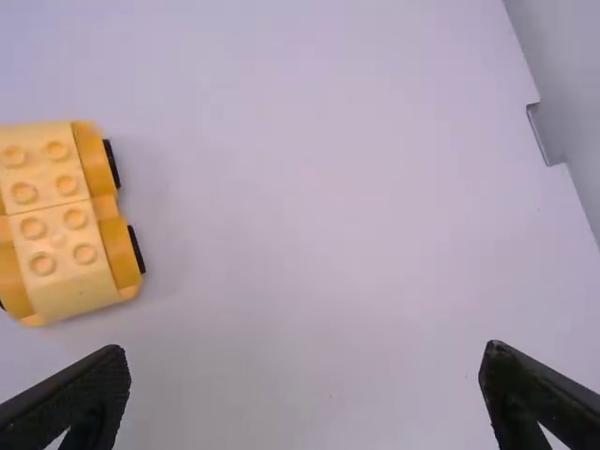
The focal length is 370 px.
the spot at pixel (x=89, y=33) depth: 21.5 cm.
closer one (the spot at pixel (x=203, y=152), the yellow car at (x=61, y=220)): The yellow car at (x=61, y=220).
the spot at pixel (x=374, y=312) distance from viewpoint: 25.0 cm.
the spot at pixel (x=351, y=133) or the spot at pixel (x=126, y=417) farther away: The spot at pixel (x=351, y=133).
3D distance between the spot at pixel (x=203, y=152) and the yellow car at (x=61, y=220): 9.3 cm.
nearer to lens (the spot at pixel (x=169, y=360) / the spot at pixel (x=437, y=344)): The spot at pixel (x=169, y=360).
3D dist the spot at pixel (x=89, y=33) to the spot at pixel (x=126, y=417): 21.7 cm.
